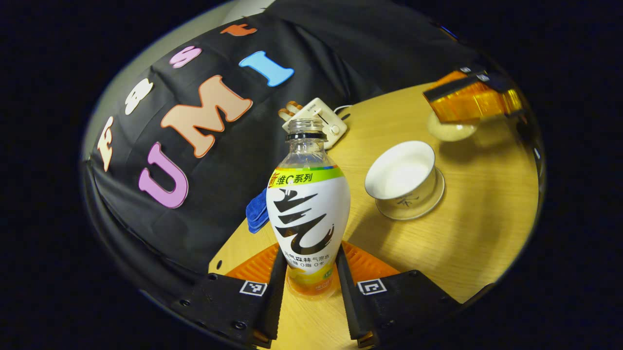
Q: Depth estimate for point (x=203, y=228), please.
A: approx. 568 millimetres
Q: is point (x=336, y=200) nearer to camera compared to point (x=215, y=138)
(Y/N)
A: Y
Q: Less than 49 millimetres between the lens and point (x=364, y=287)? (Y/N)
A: N
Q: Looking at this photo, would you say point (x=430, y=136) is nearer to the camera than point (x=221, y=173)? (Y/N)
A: Y
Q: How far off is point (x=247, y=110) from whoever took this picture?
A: approx. 596 millimetres
